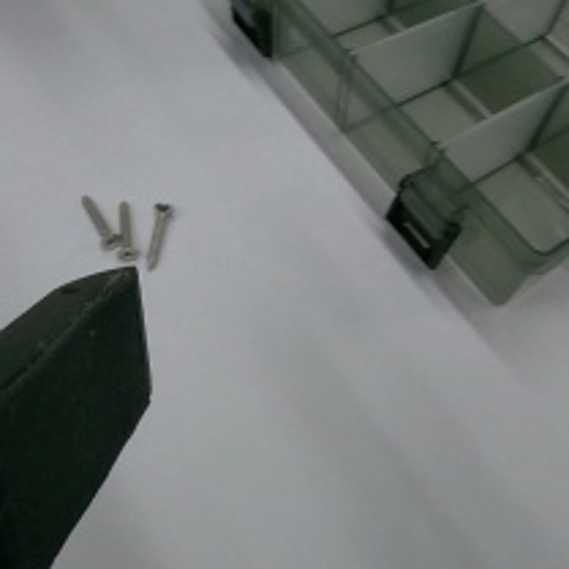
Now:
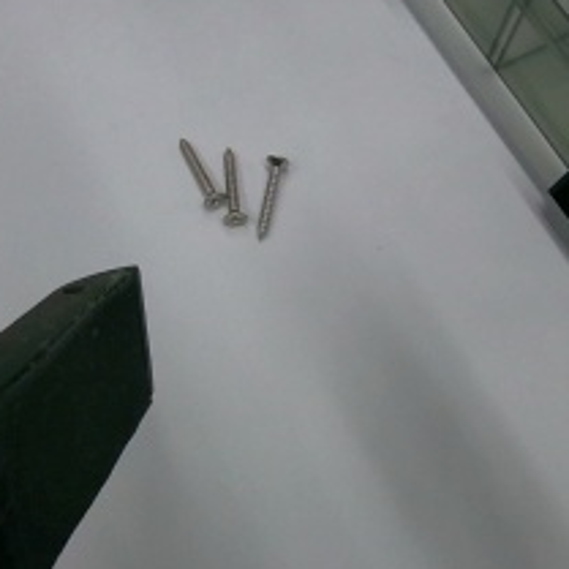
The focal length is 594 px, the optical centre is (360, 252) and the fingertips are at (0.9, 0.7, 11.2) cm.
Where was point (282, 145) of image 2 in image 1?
[168, 195]
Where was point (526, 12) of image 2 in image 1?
[351, 84]
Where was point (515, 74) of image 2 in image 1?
[360, 136]
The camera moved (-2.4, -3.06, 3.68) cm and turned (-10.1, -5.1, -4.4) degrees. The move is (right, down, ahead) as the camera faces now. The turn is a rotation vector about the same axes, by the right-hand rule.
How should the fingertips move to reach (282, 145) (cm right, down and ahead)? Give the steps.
Match in image 1: (168, 195)
Lens distortion: small
Corrected for the turn = (168, 195) rotated by (10.1, 5.1, 4.4) degrees = (228, 76)
Disparity in y = 76 - 145 = -69 px
Pixels from centre = 76 - 252 = -176 px
Depth = (focal length × move down - pixels from centre × move ahead) / disparity = (594 × (-3.06) - (-176) × 3.68) / (-69) = (-1817.64 - (-647.68)) / (-69) = -1169.96 / (-69) = 17.0 cm
Right of the camera = (x - centre x) × depth / focal length = (282 - 360) × 17.0 / 594 = -2.2 cm
Down from the camera = (y - centre y) × depth / focal length = (145 - 252) × 17.0 / 594 = -3.1 cm
From the fingertips = (right, down, depth) - fingertips = (-2.2, -3.1, 17.0) - (0.9, 0.7, 11.2) = (-3.1, -3.8, 5.8) cm
Between the fingers? no
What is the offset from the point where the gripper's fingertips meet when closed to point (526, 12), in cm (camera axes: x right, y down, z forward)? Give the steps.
Match in image 1: (351, 84)
Lens distortion: small
Corrected for the turn = (351, 84) rotated by (10.1, 5.1, 4.4) degrees = (423, -35)
Disparity in x = 423 - 526 = -103 px
Pixels from centre = 423 - 360 = 63 px
Depth = (focal length × move right - pixels from centre × move ahead) / disparity = (594 × (-2.4) - 63 × 3.68) / (-103) = (-1425.6 - 231.84) / (-103) = -1657.44 / (-103) = 16.1 cm
Right of the camera = (x - centre x) × depth / focal length = (526 - 360) × 16.1 / 594 = 4.5 cm
Down from the camera = (y - centre y) × depth / focal length = (12 - 252) × 16.1 / 594 = -6.5 cm
From the fingertips = (right, down, depth) - fingertips = (4.5, -6.5, 16.1) - (0.9, 0.7, 11.2) = (3.6, -7.2, 4.9) cm
Between the fingers? no
